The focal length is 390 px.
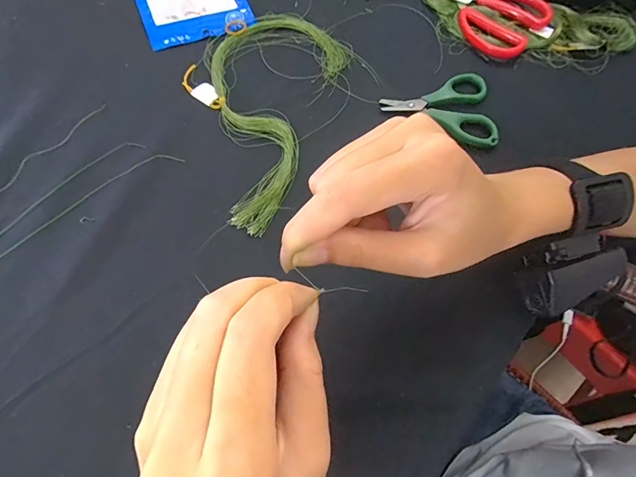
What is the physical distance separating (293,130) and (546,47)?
0.27 meters

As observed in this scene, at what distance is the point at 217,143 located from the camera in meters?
0.31

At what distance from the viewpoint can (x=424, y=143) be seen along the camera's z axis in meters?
0.15

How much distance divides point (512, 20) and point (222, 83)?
29.5cm

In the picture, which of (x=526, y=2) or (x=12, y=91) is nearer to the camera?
(x=12, y=91)

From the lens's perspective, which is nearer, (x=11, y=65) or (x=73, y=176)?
(x=73, y=176)

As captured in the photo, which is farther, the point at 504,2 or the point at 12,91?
the point at 504,2

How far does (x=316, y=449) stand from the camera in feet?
0.45

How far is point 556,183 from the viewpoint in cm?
22.5

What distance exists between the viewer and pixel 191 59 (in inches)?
13.47

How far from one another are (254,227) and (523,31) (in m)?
0.34

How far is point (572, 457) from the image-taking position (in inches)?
14.26

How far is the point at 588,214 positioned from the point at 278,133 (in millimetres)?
218

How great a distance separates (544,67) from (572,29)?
0.177ft

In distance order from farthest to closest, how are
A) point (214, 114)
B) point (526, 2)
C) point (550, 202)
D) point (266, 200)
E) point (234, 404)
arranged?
point (526, 2) → point (214, 114) → point (266, 200) → point (550, 202) → point (234, 404)

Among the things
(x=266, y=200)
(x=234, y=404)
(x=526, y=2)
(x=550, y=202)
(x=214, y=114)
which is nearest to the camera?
(x=234, y=404)

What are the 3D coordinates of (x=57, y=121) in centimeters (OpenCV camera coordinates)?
(-20.8, -9.3, 30.4)

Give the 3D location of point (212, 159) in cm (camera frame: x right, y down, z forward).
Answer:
(-8.4, -6.2, 30.2)

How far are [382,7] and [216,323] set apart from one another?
39.5cm

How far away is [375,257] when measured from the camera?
16.2cm

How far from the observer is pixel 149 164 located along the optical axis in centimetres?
29.3

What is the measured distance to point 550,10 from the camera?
0.39m

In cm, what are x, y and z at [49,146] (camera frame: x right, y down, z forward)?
(-20.9, -7.2, 29.5)
